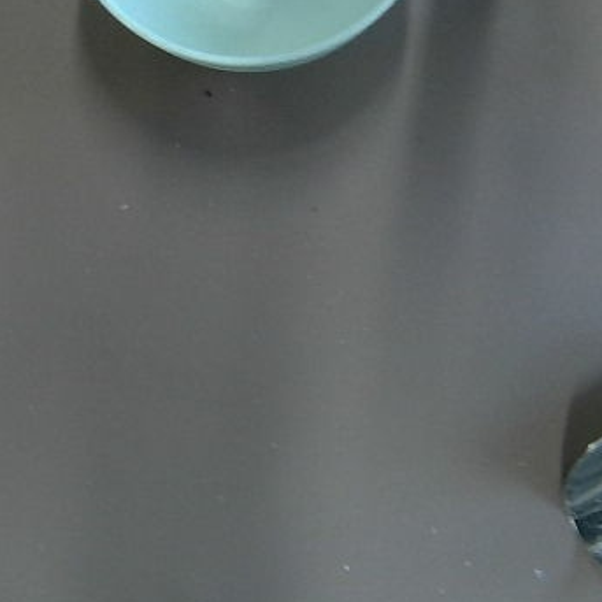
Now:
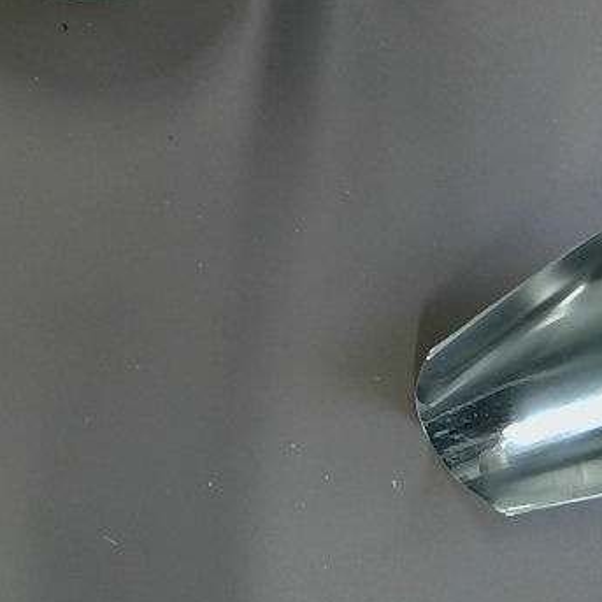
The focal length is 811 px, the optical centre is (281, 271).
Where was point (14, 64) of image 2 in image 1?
[156, 128]
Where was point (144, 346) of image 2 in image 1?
[283, 423]
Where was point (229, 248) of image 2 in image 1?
[372, 325]
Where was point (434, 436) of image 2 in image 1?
[584, 528]
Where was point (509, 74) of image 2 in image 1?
out of view
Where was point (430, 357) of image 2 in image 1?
[589, 451]
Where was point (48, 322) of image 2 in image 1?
[185, 394]
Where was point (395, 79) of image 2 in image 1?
[550, 155]
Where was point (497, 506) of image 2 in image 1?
out of view
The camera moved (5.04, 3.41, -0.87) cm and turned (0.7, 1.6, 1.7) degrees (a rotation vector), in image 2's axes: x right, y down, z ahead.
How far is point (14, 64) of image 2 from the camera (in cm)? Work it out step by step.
Same point in image 1: (156, 128)
Lens distortion: small
With the camera's turn undone = (156, 128) rotated by (-0.7, -1.6, -1.7) degrees = (129, 142)
Disparity in x = 129 - 14 = 115 px
Pixels from centre = 129 - 281 = -152 px
Depth = (focal length * move right - pixels from centre * move ahead) / disparity = (811 * 5.04 - (-152) * (-0.87)) / 115 = (4087.44 - 132.24) / 115 = 3955.2 / 115 = 34.4 cm
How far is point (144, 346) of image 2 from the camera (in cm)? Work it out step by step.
Same point in image 1: (283, 423)
Lens distortion: small
With the camera's turn undone = (283, 423) rotated by (-0.7, -1.6, -1.7) degrees = (265, 434)
Disparity in x = 265 - 144 = 121 px
Pixels from centre = 265 - 281 = -16 px
Depth = (focal length * move right - pixels from centre * move ahead) / disparity = (811 * 5.04 - (-16) * (-0.87)) / 121 = (4087.44 - 13.92) / 121 = 4073.52 / 121 = 33.7 cm
